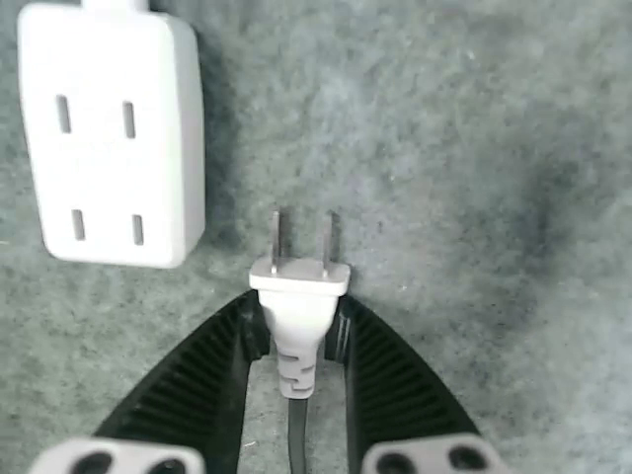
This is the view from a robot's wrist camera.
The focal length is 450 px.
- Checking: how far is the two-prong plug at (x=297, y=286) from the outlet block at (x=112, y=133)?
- 56 mm
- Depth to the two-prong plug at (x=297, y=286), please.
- 115 mm
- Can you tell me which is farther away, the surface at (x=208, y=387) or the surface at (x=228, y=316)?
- the surface at (x=228, y=316)
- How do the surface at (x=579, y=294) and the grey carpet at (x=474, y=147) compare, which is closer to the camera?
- the grey carpet at (x=474, y=147)
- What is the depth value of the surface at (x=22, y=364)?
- 143 mm
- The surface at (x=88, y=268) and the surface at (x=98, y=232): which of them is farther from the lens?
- the surface at (x=88, y=268)
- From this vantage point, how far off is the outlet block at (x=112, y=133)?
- 92 mm
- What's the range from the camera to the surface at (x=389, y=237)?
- 123 mm
